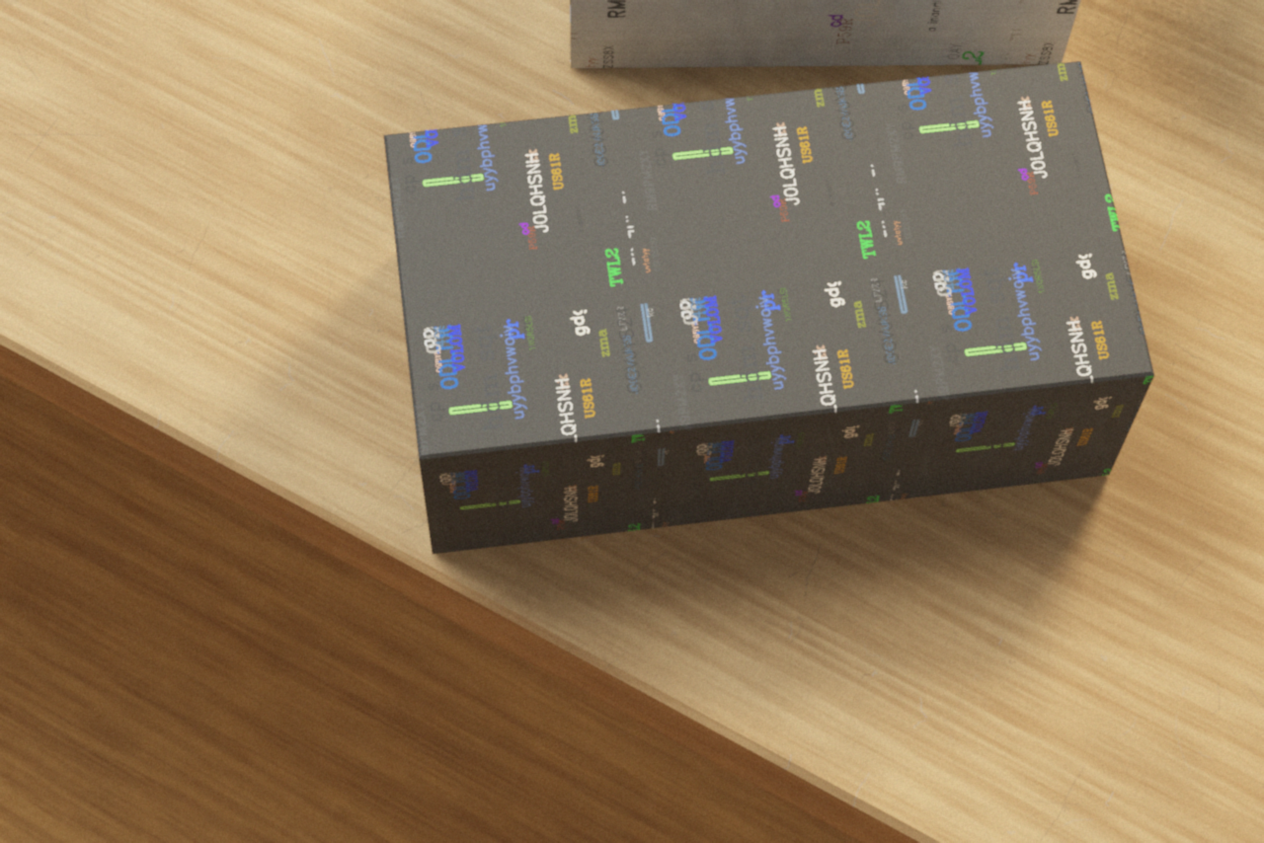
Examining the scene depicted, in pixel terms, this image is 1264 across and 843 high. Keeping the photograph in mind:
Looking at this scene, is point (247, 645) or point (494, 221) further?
point (247, 645)

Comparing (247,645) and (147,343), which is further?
(247,645)

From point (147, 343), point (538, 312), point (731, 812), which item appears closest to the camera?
point (538, 312)

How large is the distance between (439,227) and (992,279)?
140mm

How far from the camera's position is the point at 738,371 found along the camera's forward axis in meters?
0.661

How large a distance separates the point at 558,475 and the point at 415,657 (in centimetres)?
71.8

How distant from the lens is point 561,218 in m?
0.677

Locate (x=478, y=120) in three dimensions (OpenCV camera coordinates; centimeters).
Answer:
(-4.4, -8.6, 76.3)

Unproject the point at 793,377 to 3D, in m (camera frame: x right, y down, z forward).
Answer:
(0.040, -0.011, 0.660)

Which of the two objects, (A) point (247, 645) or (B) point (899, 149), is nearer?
(B) point (899, 149)

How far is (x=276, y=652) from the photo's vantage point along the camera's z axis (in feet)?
4.509

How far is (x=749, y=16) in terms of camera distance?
0.747 meters

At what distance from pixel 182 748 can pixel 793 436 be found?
75.3 centimetres

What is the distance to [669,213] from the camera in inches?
26.71

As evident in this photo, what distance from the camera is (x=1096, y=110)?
76.8 cm

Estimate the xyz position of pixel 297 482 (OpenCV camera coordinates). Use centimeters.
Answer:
(-8.9, 1.6, 71.6)

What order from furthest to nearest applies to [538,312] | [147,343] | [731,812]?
1. [731,812]
2. [147,343]
3. [538,312]

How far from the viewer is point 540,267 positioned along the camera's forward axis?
2.204 feet

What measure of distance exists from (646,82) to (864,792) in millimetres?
217

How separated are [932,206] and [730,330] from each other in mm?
63

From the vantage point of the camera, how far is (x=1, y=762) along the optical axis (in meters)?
1.348

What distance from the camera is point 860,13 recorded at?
2.449ft

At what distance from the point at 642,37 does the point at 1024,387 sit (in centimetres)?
16.7
